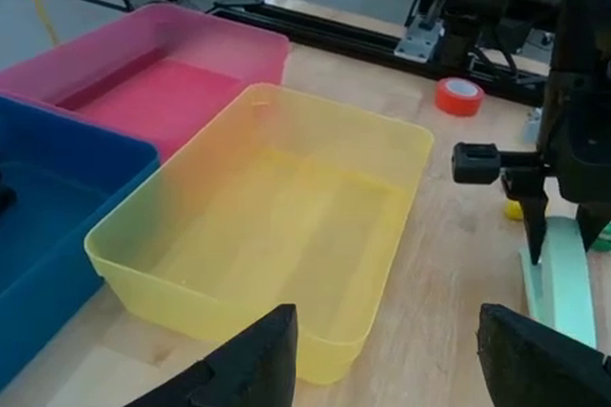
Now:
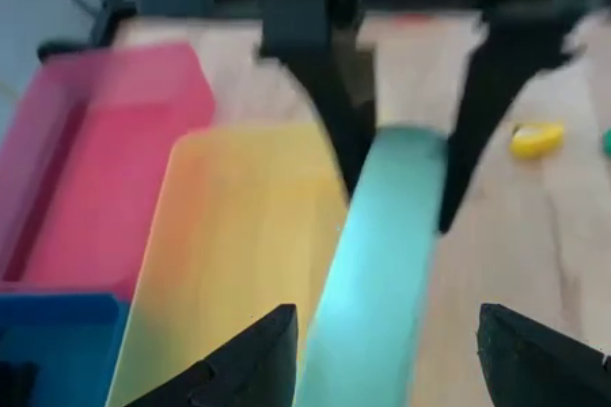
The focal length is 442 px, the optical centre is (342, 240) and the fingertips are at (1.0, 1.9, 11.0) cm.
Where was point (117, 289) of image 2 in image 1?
[160, 145]
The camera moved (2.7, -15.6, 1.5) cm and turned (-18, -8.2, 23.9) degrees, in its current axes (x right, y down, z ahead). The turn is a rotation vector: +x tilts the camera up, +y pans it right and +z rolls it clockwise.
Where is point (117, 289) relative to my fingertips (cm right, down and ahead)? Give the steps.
Same point in image 1: (160, 145)
Lens distortion: small
Without the rotation = (160, 145) rotated by (18, 8.2, -23.9) degrees = (163, 75)
Disparity in y = 75 - 289 = -214 px
Pixels from centre = 75 - 240 = -165 px
Depth = (focal length * move down - pixels from centre * move ahead) / disparity = (442 * (-15.6) - (-165) * 1.5) / (-214) = (-6895.2 - (-247.5)) / (-214) = -6647.7 / (-214) = 31.1 cm
Right of the camera: about -16.0 cm
Down from the camera: about 3.5 cm
Offset = (right, down, depth) - fingertips = (-16.0, 3.5, 31.1) - (1.0, 1.9, 11.0) = (-17.0, 1.6, 20.1) cm
Between the fingers? no
